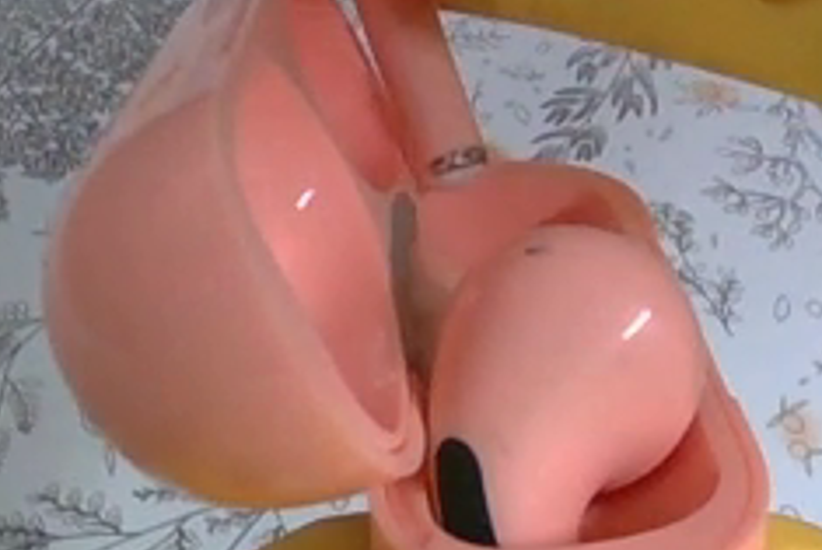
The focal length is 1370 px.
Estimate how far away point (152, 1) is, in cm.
46.8
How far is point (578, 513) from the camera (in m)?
0.072
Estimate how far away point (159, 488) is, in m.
0.327
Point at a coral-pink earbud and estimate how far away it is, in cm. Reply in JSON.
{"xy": [568, 366], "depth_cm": 7.1}
